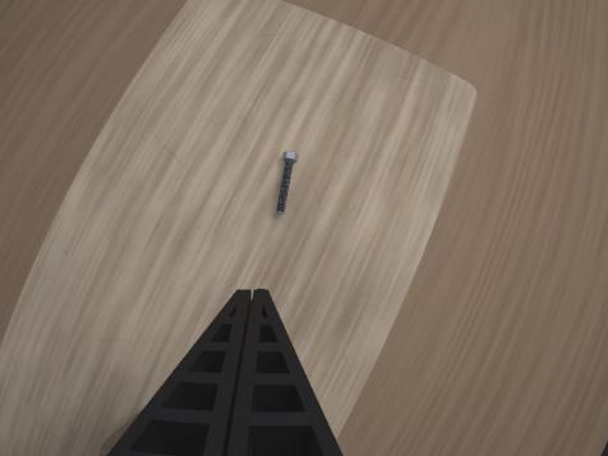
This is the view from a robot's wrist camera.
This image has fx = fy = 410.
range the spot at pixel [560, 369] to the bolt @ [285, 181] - 217 mm.
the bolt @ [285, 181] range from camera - 227 mm.
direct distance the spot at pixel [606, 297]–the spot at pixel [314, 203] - 219 mm.
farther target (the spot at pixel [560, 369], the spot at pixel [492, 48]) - The spot at pixel [492, 48].
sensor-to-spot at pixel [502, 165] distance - 245 mm.
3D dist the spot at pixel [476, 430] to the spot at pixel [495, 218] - 131 mm.
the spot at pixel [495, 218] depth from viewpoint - 238 mm.
